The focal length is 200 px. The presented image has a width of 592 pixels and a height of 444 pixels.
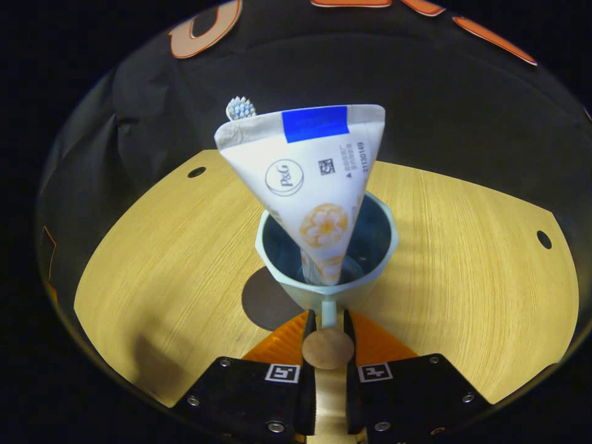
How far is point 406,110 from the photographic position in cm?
23.7

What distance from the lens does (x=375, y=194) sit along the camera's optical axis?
0.302 m

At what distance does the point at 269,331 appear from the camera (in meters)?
0.183

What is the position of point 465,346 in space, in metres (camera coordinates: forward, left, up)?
(0.112, -0.179, -0.158)

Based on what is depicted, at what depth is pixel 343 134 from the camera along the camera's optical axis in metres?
0.063

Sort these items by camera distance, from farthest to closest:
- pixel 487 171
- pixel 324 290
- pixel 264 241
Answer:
pixel 487 171 → pixel 264 241 → pixel 324 290

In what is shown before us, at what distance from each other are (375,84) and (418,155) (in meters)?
0.175

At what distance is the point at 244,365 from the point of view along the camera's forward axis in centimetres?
6.4

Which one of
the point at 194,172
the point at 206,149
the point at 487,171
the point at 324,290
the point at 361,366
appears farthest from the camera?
the point at 206,149

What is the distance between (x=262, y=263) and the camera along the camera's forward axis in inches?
9.75

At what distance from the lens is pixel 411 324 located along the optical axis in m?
0.156

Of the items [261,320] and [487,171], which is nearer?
[261,320]

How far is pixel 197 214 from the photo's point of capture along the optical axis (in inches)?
13.68

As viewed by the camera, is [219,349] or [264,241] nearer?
[264,241]

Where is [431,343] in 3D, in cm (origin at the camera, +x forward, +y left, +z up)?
(13.2, -13.6, -14.7)

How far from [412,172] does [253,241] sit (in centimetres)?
32.9

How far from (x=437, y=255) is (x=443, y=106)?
0.868 ft

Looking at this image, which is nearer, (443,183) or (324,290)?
(324,290)

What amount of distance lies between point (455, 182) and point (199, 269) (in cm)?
48.9

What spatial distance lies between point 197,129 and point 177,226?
36.4 cm

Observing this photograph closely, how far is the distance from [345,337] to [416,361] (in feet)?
0.130

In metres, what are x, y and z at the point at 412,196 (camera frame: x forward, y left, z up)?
(0.286, -0.191, 0.050)

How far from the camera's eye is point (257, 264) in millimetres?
248
